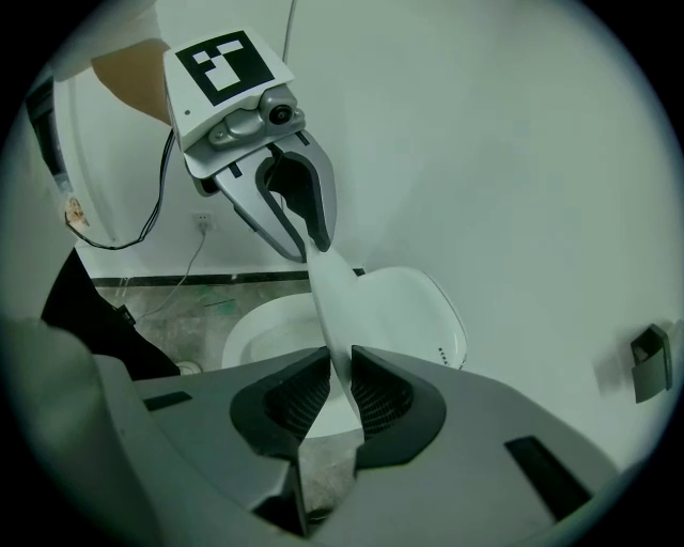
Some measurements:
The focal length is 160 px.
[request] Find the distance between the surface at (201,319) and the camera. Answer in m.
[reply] Close to 0.615m.
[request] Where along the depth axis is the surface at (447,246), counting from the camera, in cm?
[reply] About 61.8cm from the camera.
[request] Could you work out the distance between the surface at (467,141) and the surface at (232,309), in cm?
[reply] They're about 132.2cm apart.
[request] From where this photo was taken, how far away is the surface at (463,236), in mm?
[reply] Roughly 552mm.
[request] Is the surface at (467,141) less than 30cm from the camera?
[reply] Nope
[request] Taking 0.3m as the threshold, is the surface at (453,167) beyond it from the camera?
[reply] Yep
